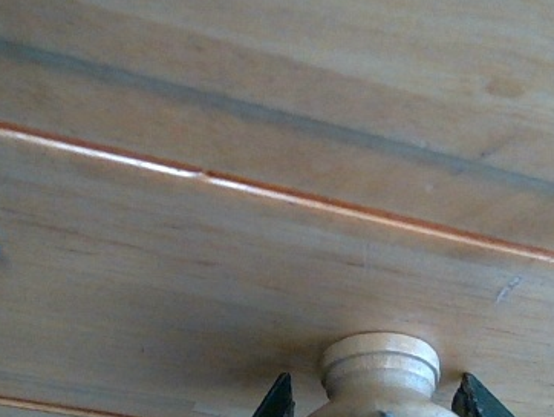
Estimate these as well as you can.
Q1. depth check: pixel 237,403 vs pixel 5,256, which is farther
A1. Looks like pixel 237,403.

Q2. depth check: pixel 329,270 vs pixel 26,400, which is farther
A2. Looks like pixel 26,400.

Q3. Estimate how far from the lens pixel 332,233 is. A rough figure will do.
A3. Around 7 cm.

Q4. How far from the camera would you say pixel 118,229 is? A rough figure will do.
A4. It's roughly 7 cm from the lens.

Q5. How far is pixel 26,400 away from pixel 329,270? A rough figure will do.
A5. That's roughly 7 cm.

Q6. Where along the depth axis is pixel 9,275, counting from the camera? A rough figure will do.
A6. The depth is 8 cm.

Q7. How far are pixel 5,256 and pixel 332,233 from each other? A rough figure will do.
A7. About 4 cm apart.

